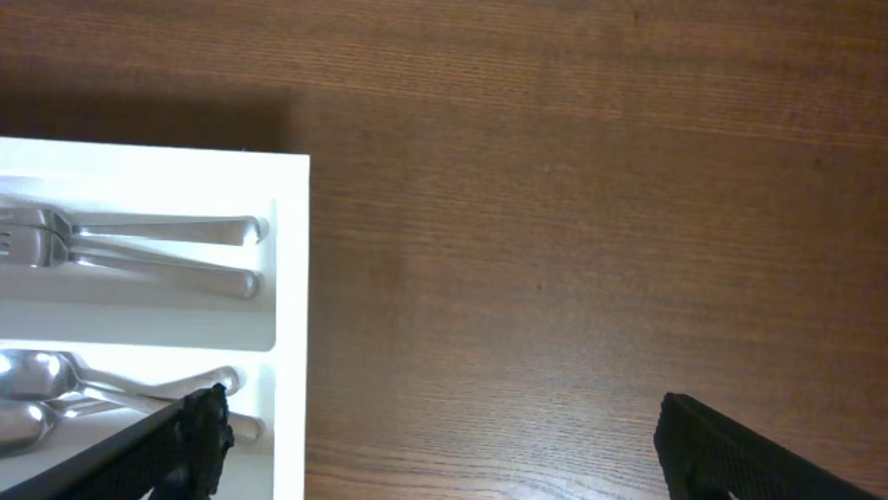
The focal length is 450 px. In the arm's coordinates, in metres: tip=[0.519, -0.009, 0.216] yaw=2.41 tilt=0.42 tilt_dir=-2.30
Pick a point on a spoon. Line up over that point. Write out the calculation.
Spoon: at (38, 375)
Spot straight below the gripper: (441, 297)
Gap right in the picture ≈ -0.271 m
Gap up in the picture ≈ -0.053 m
Picture right, in the arm's axes = (cos(yaw), sin(yaw)) = (cos(2.41), sin(2.41)) = (-0.744, 0.668)
Picture up, in the arm's axes = (-sin(yaw), cos(yaw)) = (-0.668, -0.744)
Move = gap right × picture right + gap up × picture up = -0.271 × (-0.744, 0.668) + (-0.053) × (-0.668, -0.744) = (0.237, -0.142) m
Target = tip + move = (0.519, -0.009) + (0.237, -0.142) = (0.756, -0.151) m
Distance to move = √(0.237² + (-0.142)²) = 0.276 m
Lined up already (within 0.02 m)? 0.276 ≥ 0.02, so no
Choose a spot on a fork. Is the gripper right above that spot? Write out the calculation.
Fork: at (32, 247)
Spot straight below the gripper: (441, 297)
Gap right in the picture ≈ -0.272 m
Gap up in the picture ≈ 0.033 m
Picture right, in the arm's axes = (cos(yaw), sin(yaw)) = (cos(2.41), sin(2.41)) = (-0.744, 0.668)
Picture up, in the arm's axes = (-sin(yaw), cos(yaw)) = (-0.668, -0.744)
Move = gap right × picture right + gap up × picture up = -0.272 × (-0.744, 0.668) + 0.033 × (-0.668, -0.744) = (0.180, -0.206) m
Target = tip + move = (0.519, -0.009) + (0.180, -0.206) = (0.699, -0.215) m
Distance to move = √(0.180² + (-0.206)²) = 0.274 m
Lined up (within 0.02 m)? 0.274 ≥ 0.02, so no
